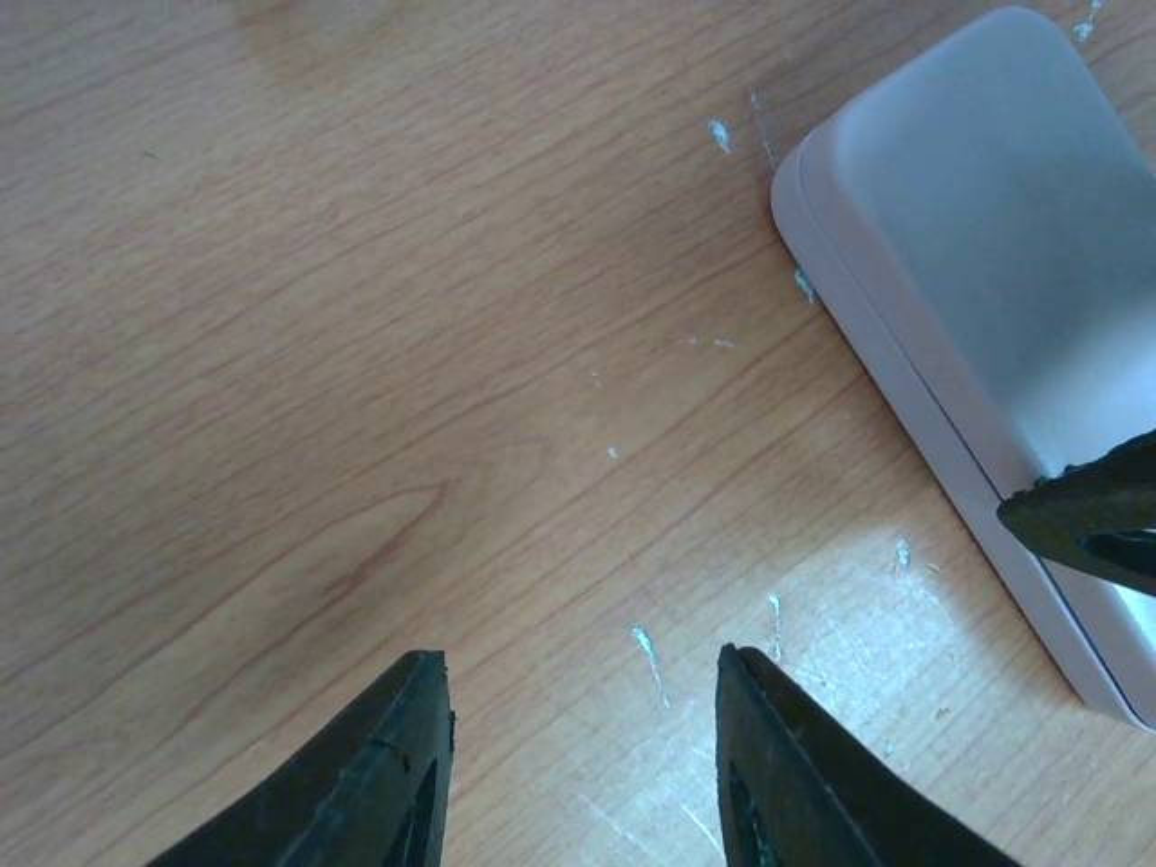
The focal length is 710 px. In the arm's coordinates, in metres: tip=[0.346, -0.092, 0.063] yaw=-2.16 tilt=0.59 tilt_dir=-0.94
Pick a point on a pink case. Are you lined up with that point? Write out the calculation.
Pink case: pixel (965, 215)
Going straight down, the gripper lands at: (525, 632)
Error right in the picture ≈ 0.085 m
Error up in the picture ≈ 0.083 m
Picture right, in the arm's axes = (cos(yaw), sin(yaw)) = (cos(-2.16), sin(-2.16)) = (-0.556, -0.831)
Picture up, in the arm's axes = (-sin(yaw), cos(yaw)) = (0.831, -0.556)
Move = error right × picture right + error up × picture up = 0.085 × (-0.556, -0.831) + 0.083 × (0.831, -0.556) = (0.022, -0.117) m
New position = tip + move = (0.346, -0.092) + (0.022, -0.117) = (0.368, -0.209) m
Length of the move = √(0.022² + (-0.117)²) = 0.119 m
Lined up (within 0.02 m)? 0.119 ≥ 0.02, so no
